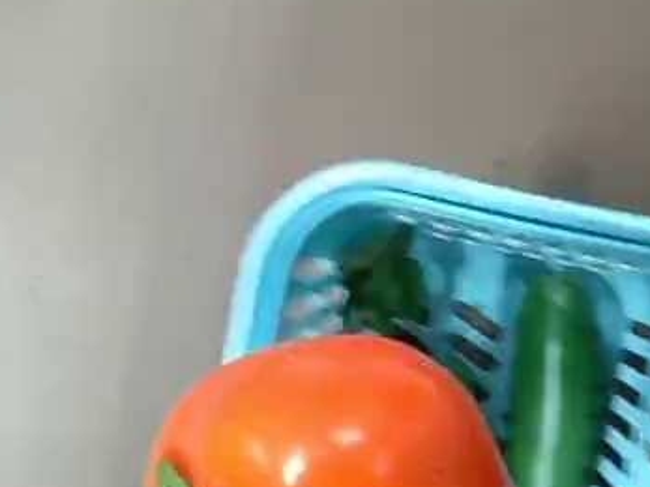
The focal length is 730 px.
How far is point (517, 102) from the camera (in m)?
0.399
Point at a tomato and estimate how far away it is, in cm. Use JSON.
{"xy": [341, 454], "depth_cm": 12.6}
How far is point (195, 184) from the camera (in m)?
0.410
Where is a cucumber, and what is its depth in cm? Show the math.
Position in the image: (559, 351)
Edge pixels: (513, 405), (600, 410)
Size in the image = sqrt((600 - 513)^2 + (410 - 405)^2) = 87 px
Actual size: about 4.6 cm
Depth = focal length * actual size / size in the image = 730 * 4.6 / 87 = 38.6 cm
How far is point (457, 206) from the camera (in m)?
0.266
